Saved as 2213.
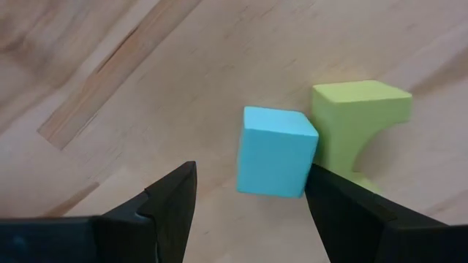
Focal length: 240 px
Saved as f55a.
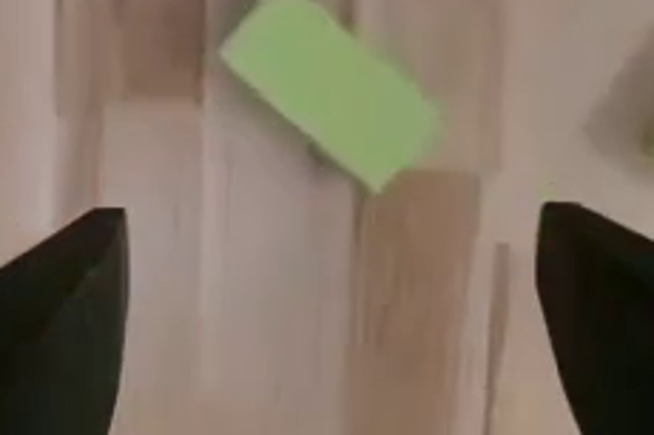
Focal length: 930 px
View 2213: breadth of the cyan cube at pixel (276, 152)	0.030 metres.
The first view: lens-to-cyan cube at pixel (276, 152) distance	0.094 metres.
